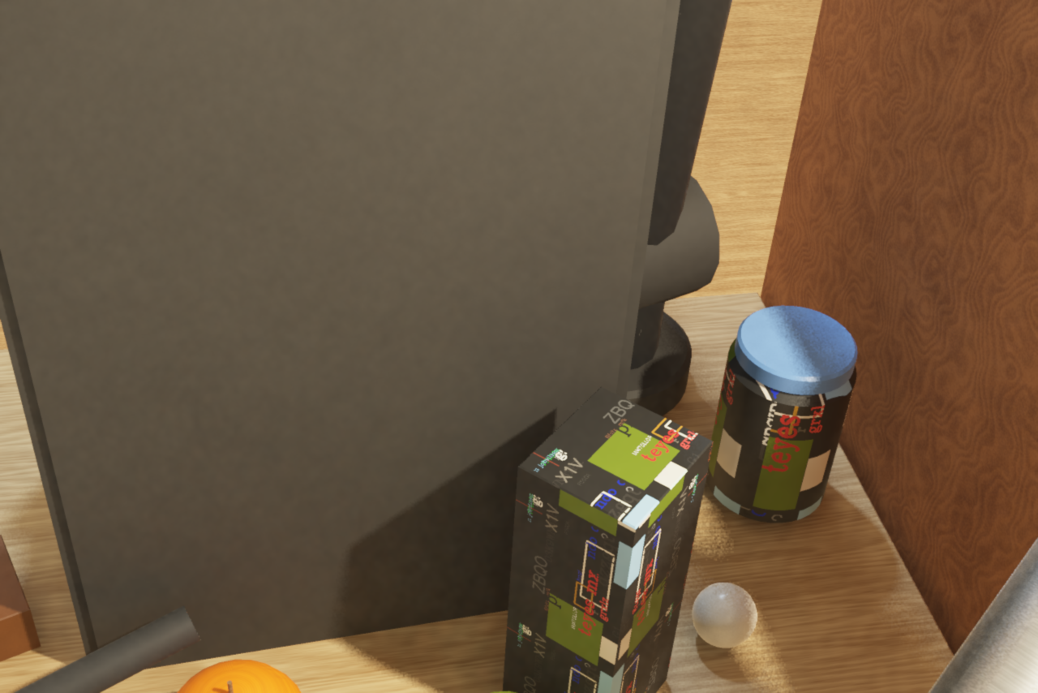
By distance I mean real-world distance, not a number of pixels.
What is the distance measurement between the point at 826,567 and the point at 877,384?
0.449 ft

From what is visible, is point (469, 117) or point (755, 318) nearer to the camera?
point (469, 117)

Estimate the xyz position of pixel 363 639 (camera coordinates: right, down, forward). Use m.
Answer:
(-0.096, 0.181, 0.807)

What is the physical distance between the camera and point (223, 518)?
719 mm

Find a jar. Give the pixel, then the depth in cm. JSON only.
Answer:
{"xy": [781, 413], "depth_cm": 83.1}

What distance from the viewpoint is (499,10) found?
0.567 m

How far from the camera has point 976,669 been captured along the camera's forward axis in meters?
0.409

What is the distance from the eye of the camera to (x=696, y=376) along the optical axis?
3.339 feet

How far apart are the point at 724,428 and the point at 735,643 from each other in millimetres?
148

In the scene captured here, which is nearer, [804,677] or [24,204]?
[24,204]

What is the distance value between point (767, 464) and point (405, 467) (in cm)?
26.3

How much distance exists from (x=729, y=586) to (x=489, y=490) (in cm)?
16.7

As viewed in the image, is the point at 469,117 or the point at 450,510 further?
the point at 450,510

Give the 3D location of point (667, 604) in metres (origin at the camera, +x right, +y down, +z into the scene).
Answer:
(0.083, 0.143, 0.725)

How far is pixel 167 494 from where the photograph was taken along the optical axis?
69.8 cm

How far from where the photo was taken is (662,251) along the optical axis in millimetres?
896

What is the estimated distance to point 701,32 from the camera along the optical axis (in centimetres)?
78.0

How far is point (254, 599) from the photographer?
2.513ft
